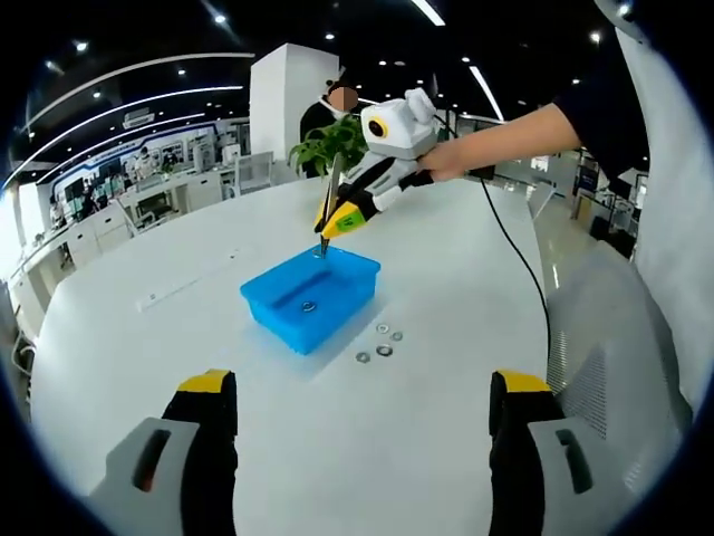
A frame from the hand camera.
Query: What's the z-distance of the green plant seen at 336,139 from the camera?
Result: 0.615 meters.
Query: What's the z-distance of the container seen at 336,275 from the camera?
Result: 0.390 meters.
Query: What's the z-distance of the surface at 498,262 from the camera?
Result: 0.456 meters.
